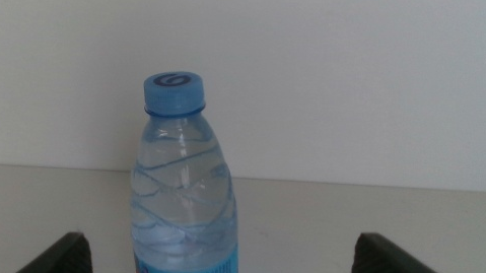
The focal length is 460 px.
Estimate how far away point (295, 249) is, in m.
0.366
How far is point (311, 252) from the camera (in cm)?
36.2
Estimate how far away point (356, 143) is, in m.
0.425
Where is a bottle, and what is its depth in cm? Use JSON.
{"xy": [182, 232], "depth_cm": 25.0}
